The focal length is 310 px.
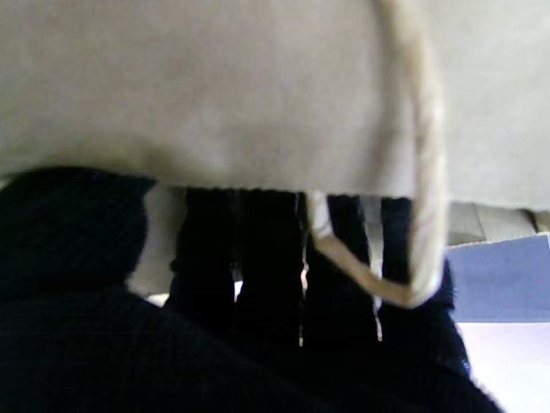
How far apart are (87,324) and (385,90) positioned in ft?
0.237

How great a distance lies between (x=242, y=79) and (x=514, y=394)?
0.520 meters

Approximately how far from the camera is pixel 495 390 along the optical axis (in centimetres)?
40.4

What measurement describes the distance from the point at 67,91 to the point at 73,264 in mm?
35

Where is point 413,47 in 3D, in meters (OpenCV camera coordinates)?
(0.027, -0.031, 0.061)

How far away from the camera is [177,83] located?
2.52 inches

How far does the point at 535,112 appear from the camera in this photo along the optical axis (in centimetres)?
6.8

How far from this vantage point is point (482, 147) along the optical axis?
71mm

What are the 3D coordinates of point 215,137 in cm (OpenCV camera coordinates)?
(-1.3, -1.5, 6.9)

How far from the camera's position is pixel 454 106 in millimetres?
68

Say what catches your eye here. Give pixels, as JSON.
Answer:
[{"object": "cord handle", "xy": [422, 172]}]

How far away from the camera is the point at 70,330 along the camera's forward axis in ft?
0.168

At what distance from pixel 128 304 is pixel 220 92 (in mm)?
46

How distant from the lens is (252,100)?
6.7cm

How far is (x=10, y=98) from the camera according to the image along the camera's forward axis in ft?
0.199
